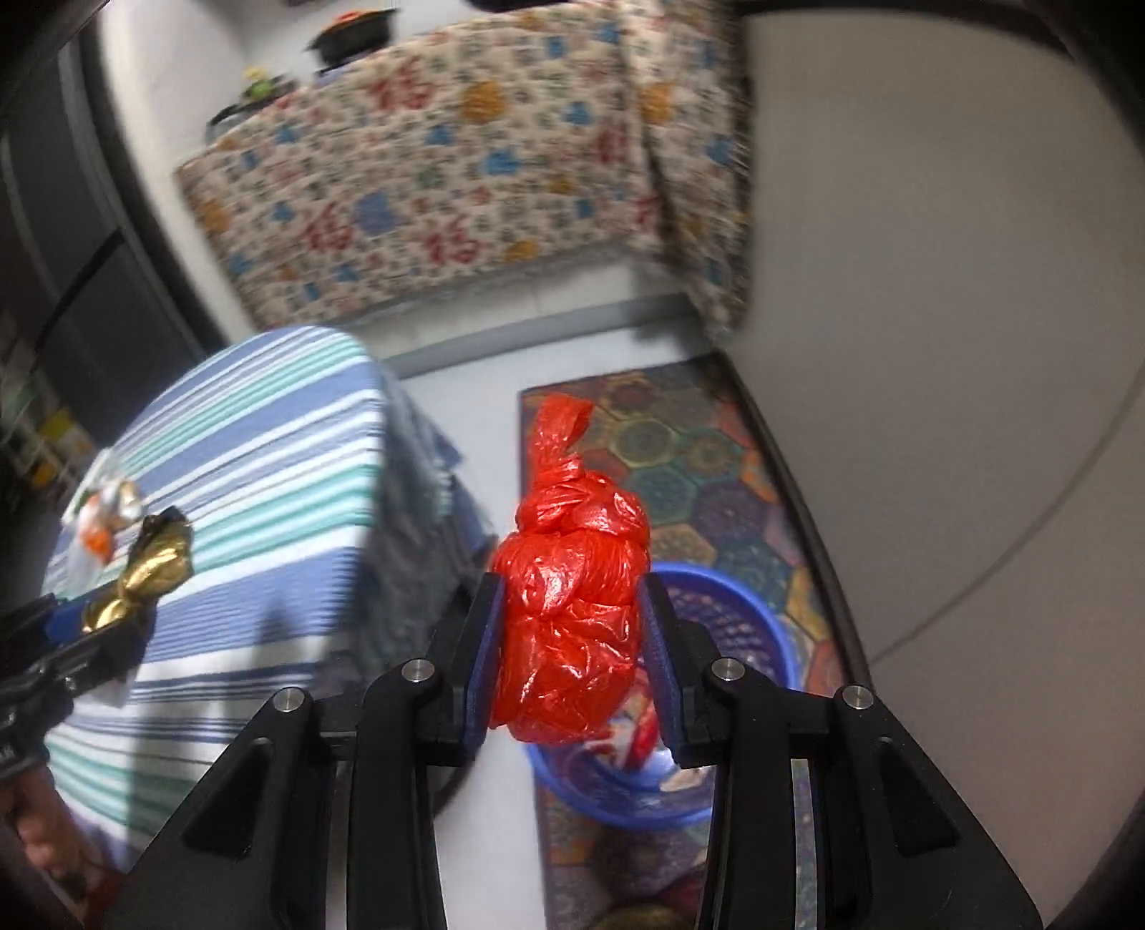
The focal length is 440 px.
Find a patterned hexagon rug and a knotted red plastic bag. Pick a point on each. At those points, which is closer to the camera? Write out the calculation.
Patterned hexagon rug: pixel (688, 458), depth ~ 79.3 cm
Knotted red plastic bag: pixel (569, 594), depth ~ 11.3 cm
Depths: 11.3 < 79.3
Closer: knotted red plastic bag
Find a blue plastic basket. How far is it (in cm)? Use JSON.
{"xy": [738, 609], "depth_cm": 39.1}
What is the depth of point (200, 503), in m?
0.284
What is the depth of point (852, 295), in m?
0.345
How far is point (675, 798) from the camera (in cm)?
37.4
